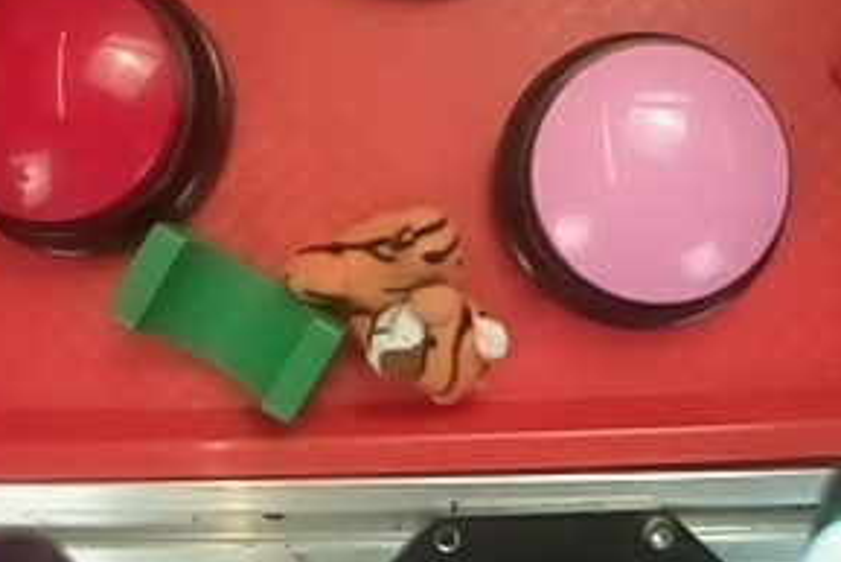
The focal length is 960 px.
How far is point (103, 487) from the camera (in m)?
0.280
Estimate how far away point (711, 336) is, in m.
0.291
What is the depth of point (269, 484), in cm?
28.1
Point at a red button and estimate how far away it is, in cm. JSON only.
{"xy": [62, 94], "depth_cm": 24.9}
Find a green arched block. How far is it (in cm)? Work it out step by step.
Pixel: (219, 318)
Endpoints: (135, 262), (321, 377)
Size in the image = sqrt((321 - 135)^2 + (377 - 262)^2) = 219 px
Physical size: about 5.9 cm
Depth = focal length * physical size / size in the image = 960 * 5.9 / 219 = 25.9 cm
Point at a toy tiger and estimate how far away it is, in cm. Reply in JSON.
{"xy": [394, 301], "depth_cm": 26.7}
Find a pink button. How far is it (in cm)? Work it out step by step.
Pixel: (650, 173)
Endpoints: (496, 181), (790, 181)
Size in the image = 790 - 496 = 294 px
Physical size: about 8.1 cm
Depth = focal length * physical size / size in the image = 960 * 8.1 / 294 = 26.4 cm
